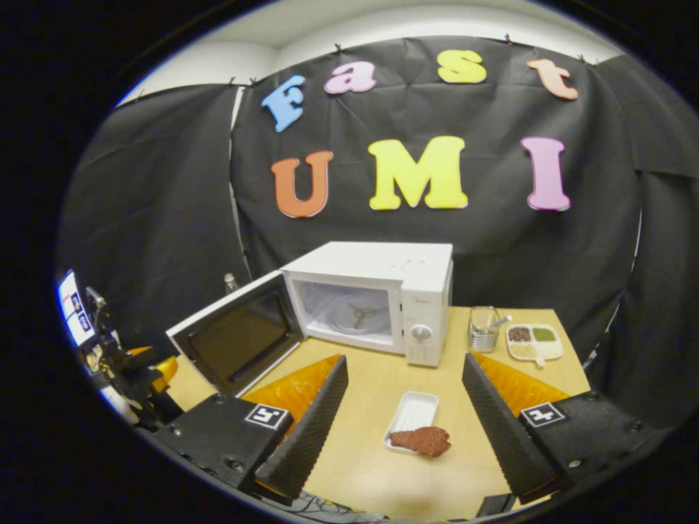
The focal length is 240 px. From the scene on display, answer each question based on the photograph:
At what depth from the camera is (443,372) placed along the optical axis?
444 mm

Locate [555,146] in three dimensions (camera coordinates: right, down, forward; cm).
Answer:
(68.7, -48.6, 48.1)

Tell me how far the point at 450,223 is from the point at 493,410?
79.7cm

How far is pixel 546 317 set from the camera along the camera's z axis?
52.3 centimetres

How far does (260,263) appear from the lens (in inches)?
49.51

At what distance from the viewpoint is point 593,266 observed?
514mm

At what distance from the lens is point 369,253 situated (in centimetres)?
65.8

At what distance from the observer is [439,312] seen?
1.324 ft

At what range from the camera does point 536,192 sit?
0.577 m

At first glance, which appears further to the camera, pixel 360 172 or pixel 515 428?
pixel 360 172

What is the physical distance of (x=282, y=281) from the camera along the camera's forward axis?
1.979ft

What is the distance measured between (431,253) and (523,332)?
370 mm

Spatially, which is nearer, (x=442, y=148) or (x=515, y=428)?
(x=515, y=428)

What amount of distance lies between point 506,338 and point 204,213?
4.162 feet

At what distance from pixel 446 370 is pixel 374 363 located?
0.175 m

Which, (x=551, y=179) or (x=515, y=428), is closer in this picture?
(x=515, y=428)

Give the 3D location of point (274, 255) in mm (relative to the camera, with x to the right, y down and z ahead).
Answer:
(-391, -37, 1175)

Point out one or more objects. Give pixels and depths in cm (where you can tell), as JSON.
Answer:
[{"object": "sectioned dish", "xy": [532, 340], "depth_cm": 43.8}, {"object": "door", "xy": [239, 338], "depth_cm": 48.5}, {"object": "wire basket", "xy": [484, 331]}, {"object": "white tray", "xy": [413, 411], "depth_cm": 35.0}, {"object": "microwave", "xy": [372, 288]}]
